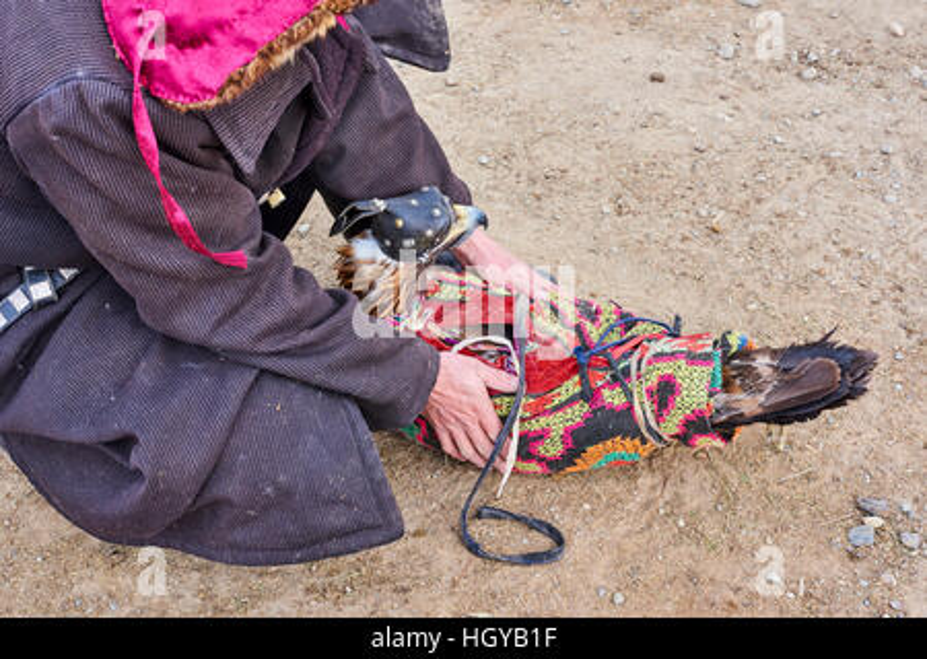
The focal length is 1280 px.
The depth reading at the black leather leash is 1.58 m.
